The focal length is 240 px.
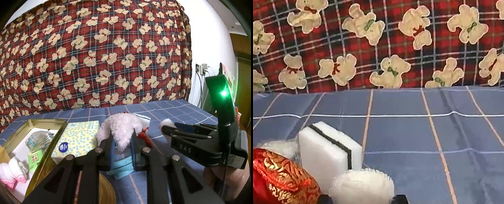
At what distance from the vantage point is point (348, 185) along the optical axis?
0.373ft

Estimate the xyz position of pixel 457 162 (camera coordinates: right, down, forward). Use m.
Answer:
(0.087, 0.063, 0.245)

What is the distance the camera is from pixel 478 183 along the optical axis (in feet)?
0.697

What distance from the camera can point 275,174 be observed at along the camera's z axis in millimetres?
148

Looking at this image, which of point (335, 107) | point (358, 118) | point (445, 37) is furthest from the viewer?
point (445, 37)

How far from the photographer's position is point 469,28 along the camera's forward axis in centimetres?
40.1

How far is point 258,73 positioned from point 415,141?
0.333 meters

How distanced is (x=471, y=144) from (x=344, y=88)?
0.269 meters

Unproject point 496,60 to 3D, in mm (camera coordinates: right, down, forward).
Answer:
(228, -87, 421)

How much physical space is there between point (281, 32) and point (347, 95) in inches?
6.64

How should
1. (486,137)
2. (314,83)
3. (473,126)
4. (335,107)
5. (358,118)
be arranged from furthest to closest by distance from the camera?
(314,83) > (335,107) > (358,118) > (473,126) > (486,137)

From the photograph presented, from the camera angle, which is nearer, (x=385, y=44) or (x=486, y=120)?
(x=486, y=120)

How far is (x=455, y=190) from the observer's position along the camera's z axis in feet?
0.677

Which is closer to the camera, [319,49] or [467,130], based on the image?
[467,130]

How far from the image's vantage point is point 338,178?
0.121 m

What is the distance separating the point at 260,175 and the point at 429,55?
362 mm

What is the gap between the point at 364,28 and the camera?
408mm

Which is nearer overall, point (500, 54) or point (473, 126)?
point (473, 126)

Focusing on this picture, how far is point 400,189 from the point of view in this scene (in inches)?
8.34

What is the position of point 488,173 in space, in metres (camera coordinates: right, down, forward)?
(0.116, 0.071, 0.224)

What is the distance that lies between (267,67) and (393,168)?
0.327 metres

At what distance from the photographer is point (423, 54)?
0.429 m

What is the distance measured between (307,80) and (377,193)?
1.241 ft
